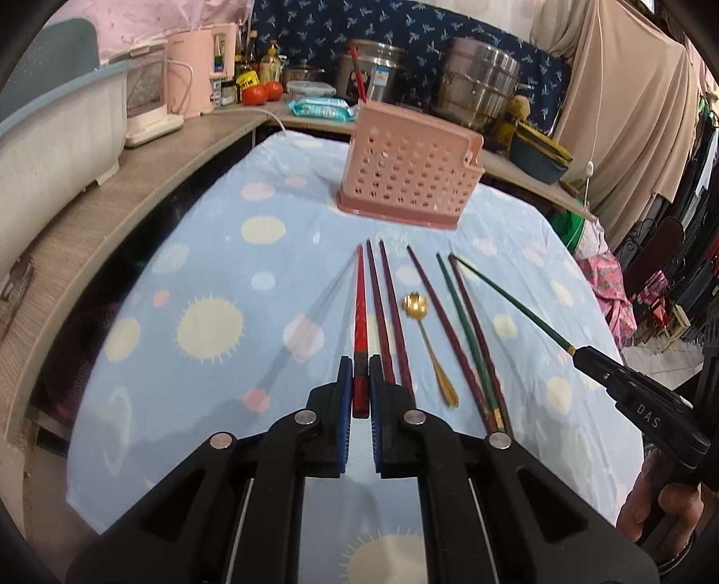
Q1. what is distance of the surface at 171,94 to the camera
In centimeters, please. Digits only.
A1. 40.4

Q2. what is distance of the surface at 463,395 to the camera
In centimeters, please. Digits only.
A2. 22.2

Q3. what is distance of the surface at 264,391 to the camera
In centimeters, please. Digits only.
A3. 19.0

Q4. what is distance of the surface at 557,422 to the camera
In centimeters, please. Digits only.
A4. 21.3

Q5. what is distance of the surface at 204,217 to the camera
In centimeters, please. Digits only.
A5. 30.2

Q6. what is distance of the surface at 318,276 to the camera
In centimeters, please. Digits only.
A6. 27.7

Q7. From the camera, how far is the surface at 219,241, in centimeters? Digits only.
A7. 28.0

